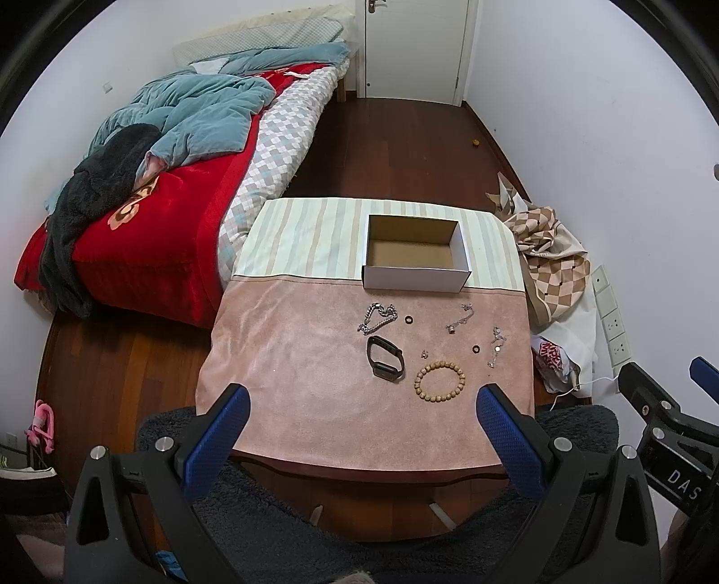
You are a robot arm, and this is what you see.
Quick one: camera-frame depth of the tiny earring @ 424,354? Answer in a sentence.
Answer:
The range from the camera to the tiny earring @ 424,354 is 43.1 centimeters.
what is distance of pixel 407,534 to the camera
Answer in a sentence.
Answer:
In camera coordinates, pixel 407,534 has a depth of 60.8 centimeters.
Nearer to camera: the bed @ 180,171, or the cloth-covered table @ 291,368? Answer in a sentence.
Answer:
Looking at the bed @ 180,171 and the cloth-covered table @ 291,368, what sits nearer the lens is the cloth-covered table.
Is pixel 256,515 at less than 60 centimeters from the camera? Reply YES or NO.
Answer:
YES
